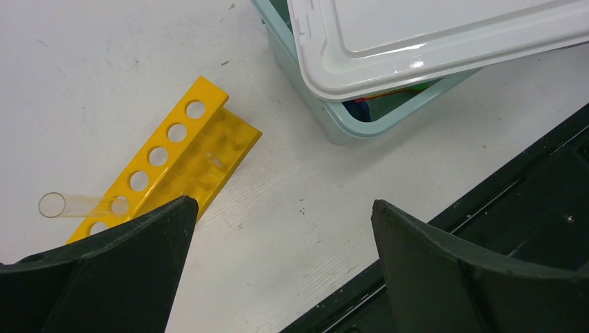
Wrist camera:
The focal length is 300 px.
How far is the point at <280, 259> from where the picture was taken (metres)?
0.391 metres
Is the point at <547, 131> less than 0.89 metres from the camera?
Yes
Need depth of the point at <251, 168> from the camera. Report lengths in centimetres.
40.8 centimetres
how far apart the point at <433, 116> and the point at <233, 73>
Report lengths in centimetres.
29.4 centimetres
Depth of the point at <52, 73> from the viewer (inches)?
16.3 inches
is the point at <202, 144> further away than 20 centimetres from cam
Yes
